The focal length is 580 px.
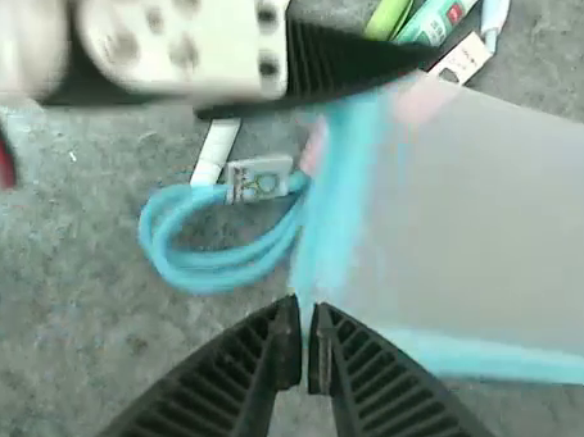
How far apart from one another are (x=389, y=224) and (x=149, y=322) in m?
0.119

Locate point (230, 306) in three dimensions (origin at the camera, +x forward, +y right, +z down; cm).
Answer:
(27.5, -2.9, 4.2)

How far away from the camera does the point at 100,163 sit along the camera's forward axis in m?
0.273

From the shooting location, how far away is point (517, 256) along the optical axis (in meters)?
0.276

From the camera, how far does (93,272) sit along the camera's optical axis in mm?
270

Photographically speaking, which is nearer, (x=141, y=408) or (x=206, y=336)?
(x=141, y=408)

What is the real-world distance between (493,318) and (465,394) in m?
0.042

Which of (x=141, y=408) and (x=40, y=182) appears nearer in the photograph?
(x=141, y=408)

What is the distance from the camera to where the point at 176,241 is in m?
0.274

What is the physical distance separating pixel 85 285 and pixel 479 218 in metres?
0.184

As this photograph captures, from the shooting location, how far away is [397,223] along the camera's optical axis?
0.875 ft

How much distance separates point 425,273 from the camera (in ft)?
0.867

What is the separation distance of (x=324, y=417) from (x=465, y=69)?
182 millimetres

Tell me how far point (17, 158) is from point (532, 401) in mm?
271

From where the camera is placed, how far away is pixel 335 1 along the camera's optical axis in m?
0.287

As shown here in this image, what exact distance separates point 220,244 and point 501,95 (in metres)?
0.161

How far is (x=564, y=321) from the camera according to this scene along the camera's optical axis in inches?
11.27

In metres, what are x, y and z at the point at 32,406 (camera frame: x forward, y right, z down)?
(0.266, -0.113, 0.083)

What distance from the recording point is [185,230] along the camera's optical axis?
0.275m

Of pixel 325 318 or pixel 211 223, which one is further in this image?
pixel 211 223

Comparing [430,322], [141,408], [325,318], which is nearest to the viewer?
[141,408]

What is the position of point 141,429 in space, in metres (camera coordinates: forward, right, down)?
(0.091, -0.023, 0.032)

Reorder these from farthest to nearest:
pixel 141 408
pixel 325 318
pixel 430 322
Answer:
1. pixel 430 322
2. pixel 325 318
3. pixel 141 408
